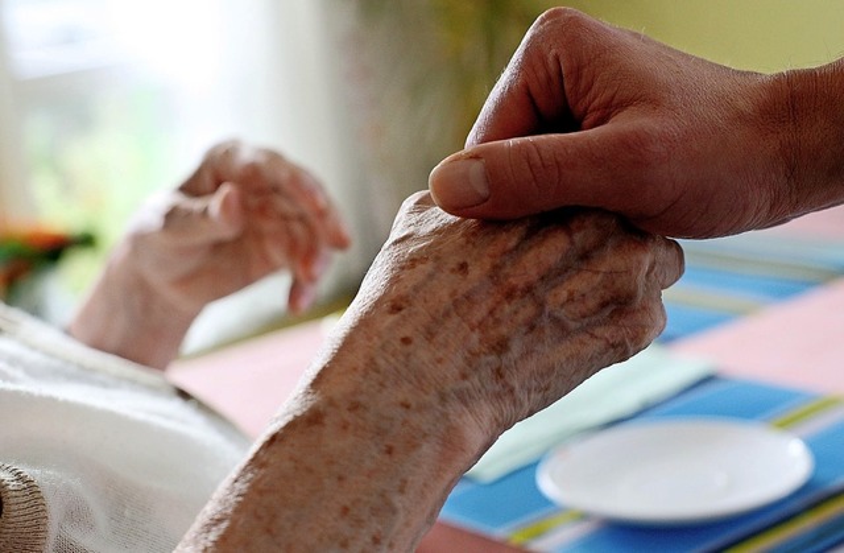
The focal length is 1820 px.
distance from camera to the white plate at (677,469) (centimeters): 101.8
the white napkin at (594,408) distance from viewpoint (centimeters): 113.8
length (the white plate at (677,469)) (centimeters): 15.3
